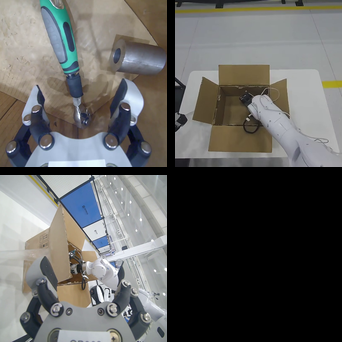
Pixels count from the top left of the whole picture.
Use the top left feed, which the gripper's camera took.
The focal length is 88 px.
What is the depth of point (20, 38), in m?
0.113
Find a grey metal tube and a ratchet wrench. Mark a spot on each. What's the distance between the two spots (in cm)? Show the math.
Grey metal tube: pixel (139, 60), depth ≈ 9.7 cm
Ratchet wrench: pixel (59, 36), depth ≈ 8.9 cm
Difference across the image ≈ 9.2 cm
Depth difference = 9.7 - 8.9 = 0.8 cm
Distance = √(difference across the image² + depth difference²) = √(9.2² + 0.8²) = 9.2 cm
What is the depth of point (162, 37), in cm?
9.8
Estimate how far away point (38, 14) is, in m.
0.101
